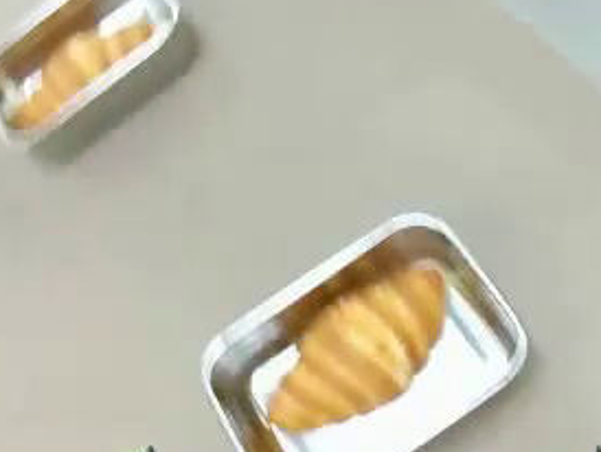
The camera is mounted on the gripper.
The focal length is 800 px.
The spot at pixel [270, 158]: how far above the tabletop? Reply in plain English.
Its height is 0.0 centimetres.
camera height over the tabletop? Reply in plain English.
The camera is at 51.0 centimetres.
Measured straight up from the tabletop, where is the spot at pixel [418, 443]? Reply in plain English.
Its height is 2.4 centimetres.
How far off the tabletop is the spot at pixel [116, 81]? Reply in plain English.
Its height is 4.5 centimetres.
